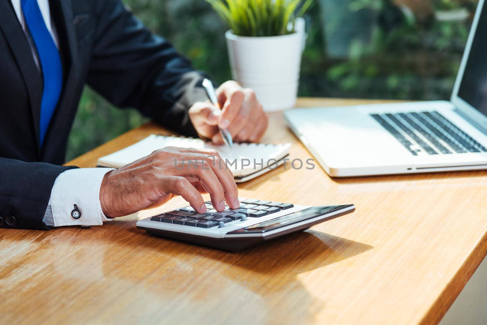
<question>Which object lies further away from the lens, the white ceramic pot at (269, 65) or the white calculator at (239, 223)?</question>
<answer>white ceramic pot</answer>
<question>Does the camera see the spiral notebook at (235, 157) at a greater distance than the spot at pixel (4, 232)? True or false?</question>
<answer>true</answer>
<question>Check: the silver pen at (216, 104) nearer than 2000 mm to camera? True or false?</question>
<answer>true</answer>
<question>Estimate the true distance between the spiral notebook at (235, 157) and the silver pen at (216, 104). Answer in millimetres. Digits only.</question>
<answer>126</answer>
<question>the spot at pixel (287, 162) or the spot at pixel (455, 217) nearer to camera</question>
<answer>spot at pixel (455, 217)</answer>
